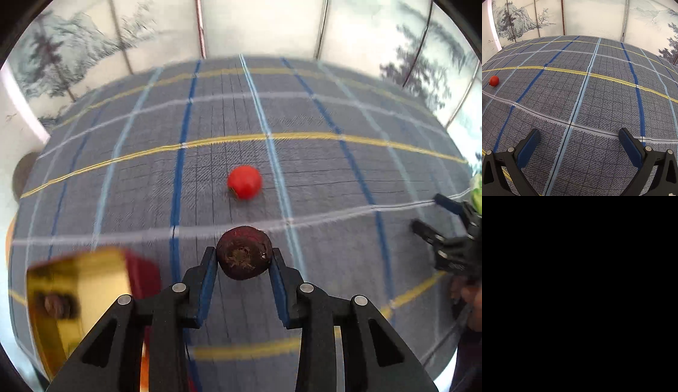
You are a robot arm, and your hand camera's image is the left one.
How wide is the dark maroon round fruit seen at column 244, row 257, so I know how far to open the claw? Answer in a sentence.
Answer: I'd put it at 3.3 centimeters.
What's the distance from my viewpoint to the dark maroon round fruit seen at column 244, row 257? Tell me briefly.
Answer: Looks like 10.5 centimeters.
